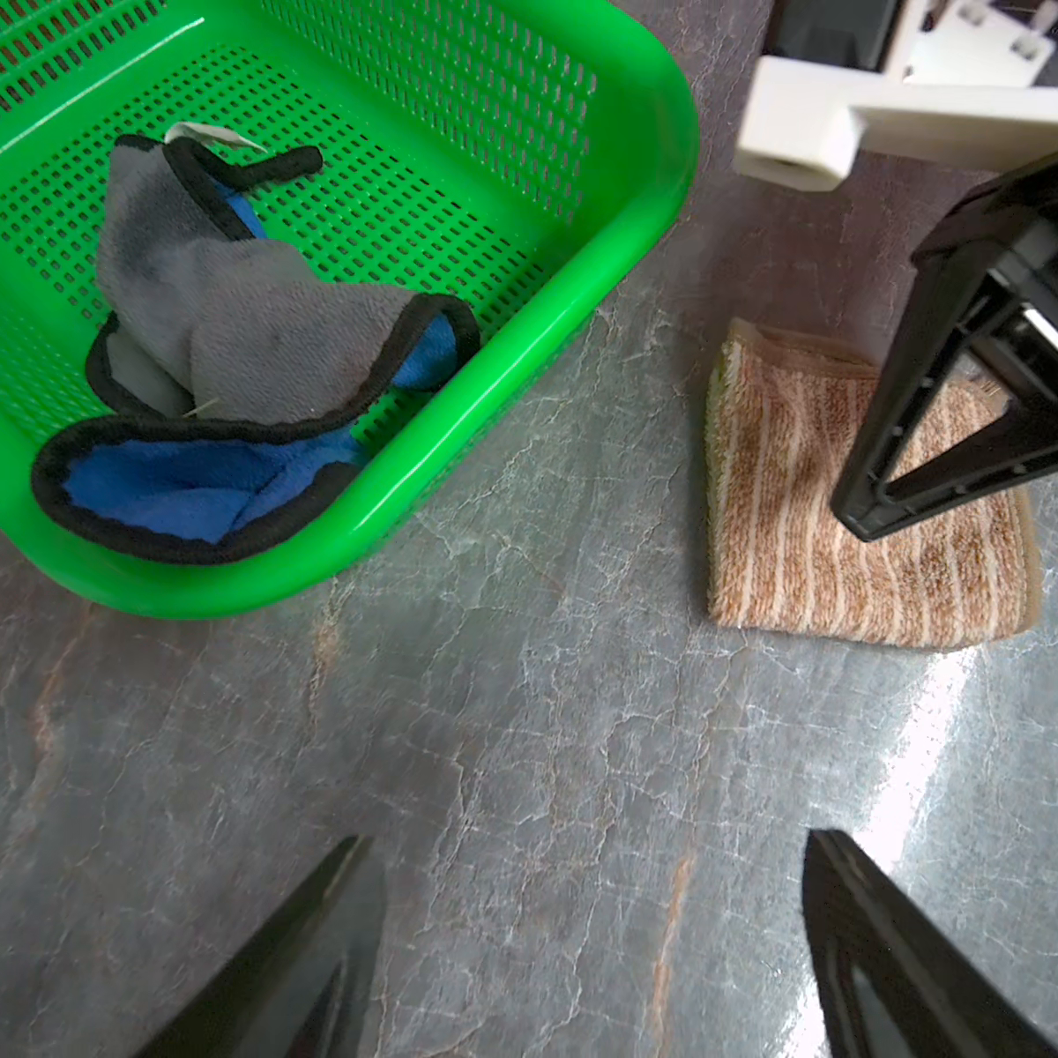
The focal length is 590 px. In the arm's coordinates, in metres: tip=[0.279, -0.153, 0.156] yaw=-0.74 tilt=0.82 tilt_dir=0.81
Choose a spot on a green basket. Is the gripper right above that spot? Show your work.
Green basket: pixel (633, 230)
Spot straight below the gripper: (590, 799)
Gap right in the picture ≈ 0.015 m
Gap up in the picture ≈ 0.172 m
Picture right, in the arm's axes = (cos(yaw), sin(yaw)) = (cos(-0.74), sin(-0.74)) = (0.738, -0.674)
Picture up, in the arm's axes = (-sin(yaw), cos(yaw)) = (0.674, 0.738)
Move = gap right × picture right + gap up × picture up = 0.015 × (0.738, -0.674) + 0.172 × (0.674, 0.738) = (0.127, 0.117) m
Target = tip + move = (0.279, -0.153) + (0.127, 0.117) = (0.406, -0.036) m
Length of the move = √(0.127² + 0.117²) = 0.173 m
Lined up (within 0.02 m)? 0.173 ≥ 0.02, so no
